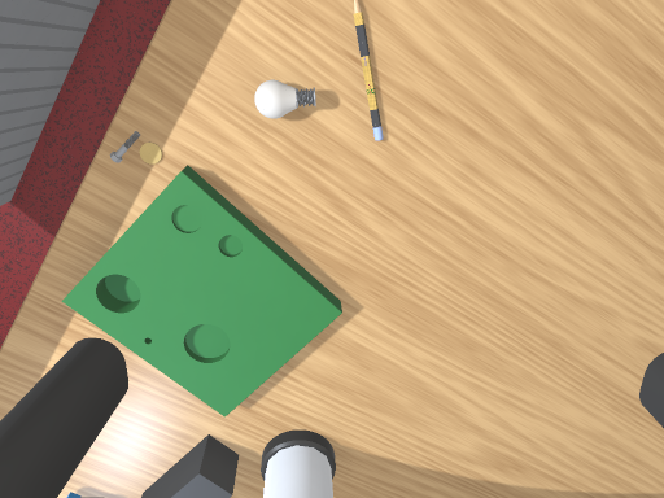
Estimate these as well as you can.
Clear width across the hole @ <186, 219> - 3 centimeters
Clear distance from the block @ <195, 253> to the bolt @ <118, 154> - 4 centimeters
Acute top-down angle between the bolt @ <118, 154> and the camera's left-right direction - 43 deg
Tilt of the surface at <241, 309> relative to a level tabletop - 0 deg
